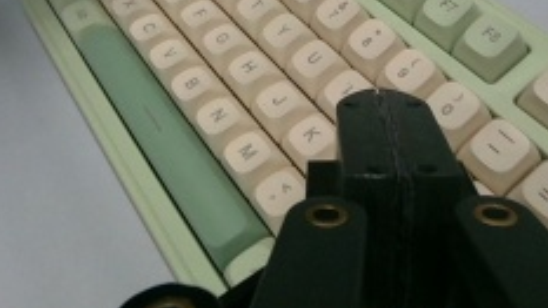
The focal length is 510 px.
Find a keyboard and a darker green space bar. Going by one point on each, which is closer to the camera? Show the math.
Keyboard: pixel (241, 5), depth ≈ 19.8 cm
Darker green space bar: pixel (224, 222), depth ≈ 15.0 cm
Compare the depths: 15.0 < 19.8
Closer to the camera: darker green space bar
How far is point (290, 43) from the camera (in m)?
0.182
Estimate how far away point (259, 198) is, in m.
0.151
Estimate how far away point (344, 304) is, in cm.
5.2
